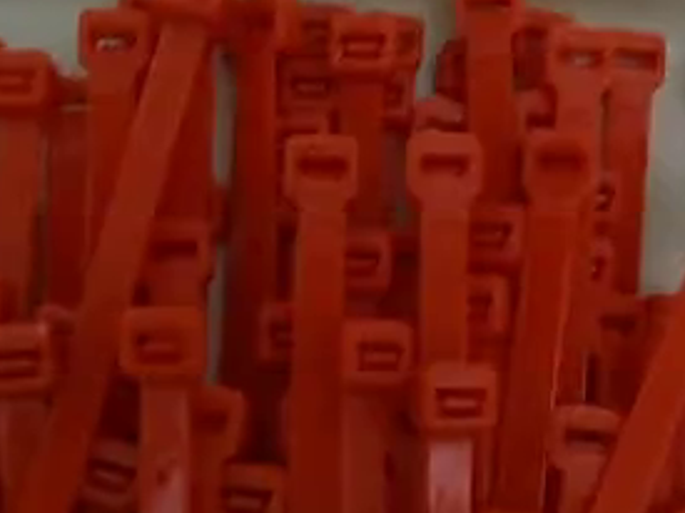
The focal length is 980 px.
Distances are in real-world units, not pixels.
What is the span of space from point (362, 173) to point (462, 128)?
0.052 feet

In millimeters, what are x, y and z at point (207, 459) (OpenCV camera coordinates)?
(-16, 24, 113)

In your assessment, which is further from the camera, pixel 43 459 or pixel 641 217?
pixel 641 217

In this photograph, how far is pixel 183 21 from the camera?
12.6 centimetres

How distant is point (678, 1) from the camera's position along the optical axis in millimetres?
141

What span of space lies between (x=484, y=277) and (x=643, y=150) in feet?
0.113

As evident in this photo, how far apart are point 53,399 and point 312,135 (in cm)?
4.8

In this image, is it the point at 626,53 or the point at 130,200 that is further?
the point at 626,53

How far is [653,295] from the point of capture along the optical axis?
0.438 feet

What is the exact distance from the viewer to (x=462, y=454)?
0.374 feet

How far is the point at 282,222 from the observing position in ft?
0.425

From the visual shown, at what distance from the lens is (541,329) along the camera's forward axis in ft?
0.399

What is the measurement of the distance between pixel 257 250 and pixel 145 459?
0.032 metres

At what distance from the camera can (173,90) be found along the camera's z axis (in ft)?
0.409

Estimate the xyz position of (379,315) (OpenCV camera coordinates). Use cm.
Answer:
(0.5, 0.7, 12.3)

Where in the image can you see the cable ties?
(325,337)

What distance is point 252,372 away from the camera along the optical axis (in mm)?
126

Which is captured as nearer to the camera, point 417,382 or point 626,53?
point 417,382
